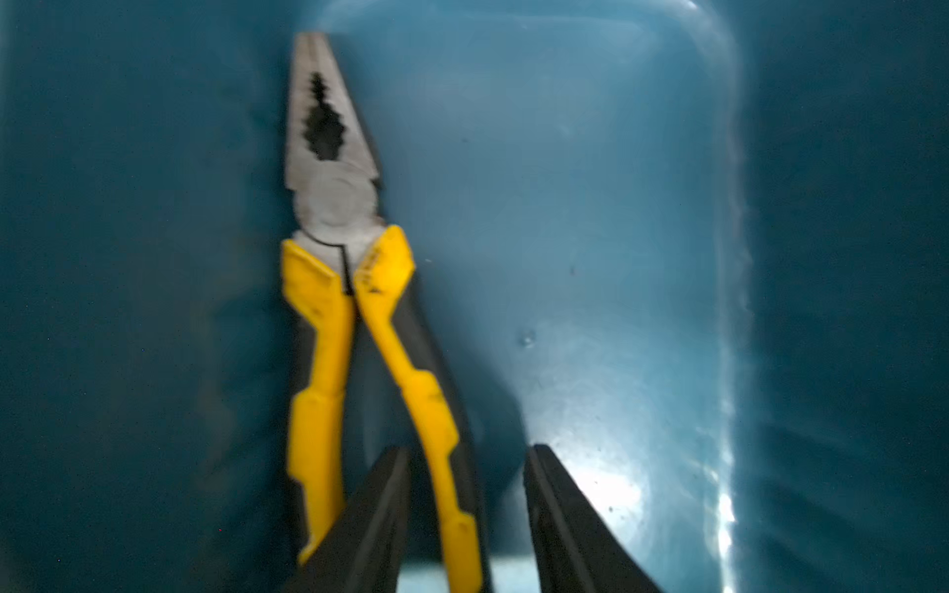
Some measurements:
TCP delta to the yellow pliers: 3.1 centimeters to the left; 5.4 centimeters up; 1.8 centimeters forward
